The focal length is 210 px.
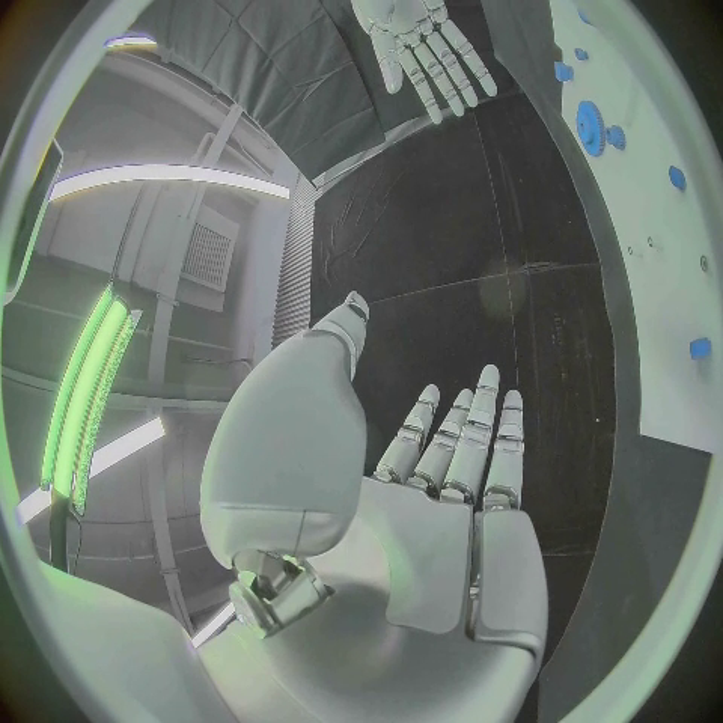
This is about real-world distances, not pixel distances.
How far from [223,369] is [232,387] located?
16.9 cm

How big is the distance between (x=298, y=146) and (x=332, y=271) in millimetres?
735

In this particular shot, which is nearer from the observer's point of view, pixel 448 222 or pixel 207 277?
pixel 448 222

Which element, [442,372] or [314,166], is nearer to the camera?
[442,372]

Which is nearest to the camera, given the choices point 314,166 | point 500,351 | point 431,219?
point 500,351

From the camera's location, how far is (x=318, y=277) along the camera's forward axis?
1247mm

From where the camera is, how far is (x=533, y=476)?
1.455ft

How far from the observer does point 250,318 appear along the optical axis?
179.4cm

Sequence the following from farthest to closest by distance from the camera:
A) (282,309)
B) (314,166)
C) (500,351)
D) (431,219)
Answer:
(282,309) → (314,166) → (431,219) → (500,351)

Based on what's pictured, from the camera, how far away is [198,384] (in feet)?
4.697

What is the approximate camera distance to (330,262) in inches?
46.33

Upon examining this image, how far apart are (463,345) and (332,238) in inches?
37.54

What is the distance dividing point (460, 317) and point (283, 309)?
1.285m

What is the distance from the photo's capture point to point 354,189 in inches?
42.91

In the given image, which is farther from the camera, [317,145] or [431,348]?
[317,145]

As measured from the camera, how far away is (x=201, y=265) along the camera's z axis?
1.513 metres

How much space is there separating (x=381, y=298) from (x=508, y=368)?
578 millimetres

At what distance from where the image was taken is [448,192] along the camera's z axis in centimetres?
72.1

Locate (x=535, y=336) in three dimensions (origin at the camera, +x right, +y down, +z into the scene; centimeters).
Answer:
(52.2, -6.6, 50.0)

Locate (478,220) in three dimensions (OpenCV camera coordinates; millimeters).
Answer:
(427, -433, 636)

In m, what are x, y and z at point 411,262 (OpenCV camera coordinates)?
(0.201, -0.348, 0.831)

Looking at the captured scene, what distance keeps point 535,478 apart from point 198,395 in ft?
7.095

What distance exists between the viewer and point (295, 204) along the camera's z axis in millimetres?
1592
